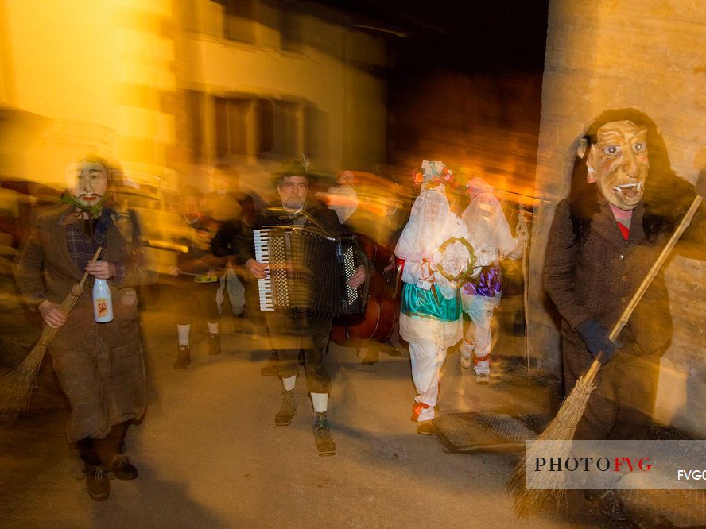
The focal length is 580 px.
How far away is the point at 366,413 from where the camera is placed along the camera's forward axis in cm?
527

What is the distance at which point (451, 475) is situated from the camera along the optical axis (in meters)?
4.25

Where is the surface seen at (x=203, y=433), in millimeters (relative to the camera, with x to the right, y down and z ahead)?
(-1245, 1411, 4878)

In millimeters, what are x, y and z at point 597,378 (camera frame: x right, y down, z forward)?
(1551, 724, 3691)

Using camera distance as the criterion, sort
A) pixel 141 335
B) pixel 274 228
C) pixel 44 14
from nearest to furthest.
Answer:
1. pixel 274 228
2. pixel 141 335
3. pixel 44 14

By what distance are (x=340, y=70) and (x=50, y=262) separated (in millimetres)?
12136

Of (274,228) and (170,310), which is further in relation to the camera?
(170,310)

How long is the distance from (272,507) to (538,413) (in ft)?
8.58

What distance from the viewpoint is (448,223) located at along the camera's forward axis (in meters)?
4.60

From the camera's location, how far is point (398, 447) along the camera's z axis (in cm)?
465

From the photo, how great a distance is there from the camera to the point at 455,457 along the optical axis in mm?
4492

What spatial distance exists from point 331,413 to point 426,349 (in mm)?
1169

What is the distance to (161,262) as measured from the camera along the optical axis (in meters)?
6.56

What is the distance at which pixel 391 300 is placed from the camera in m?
5.82

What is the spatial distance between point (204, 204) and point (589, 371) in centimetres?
441

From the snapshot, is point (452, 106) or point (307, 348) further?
point (452, 106)

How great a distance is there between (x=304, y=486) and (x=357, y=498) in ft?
1.30

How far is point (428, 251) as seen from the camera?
15.0ft

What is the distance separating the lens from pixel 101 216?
12.9 ft

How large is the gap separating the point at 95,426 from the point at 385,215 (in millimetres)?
4108

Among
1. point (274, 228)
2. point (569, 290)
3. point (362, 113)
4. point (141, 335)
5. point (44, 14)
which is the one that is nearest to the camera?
point (569, 290)

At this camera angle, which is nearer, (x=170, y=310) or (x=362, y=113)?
(x=170, y=310)

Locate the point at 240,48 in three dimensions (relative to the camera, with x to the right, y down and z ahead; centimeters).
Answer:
(-237, -455, 1230)
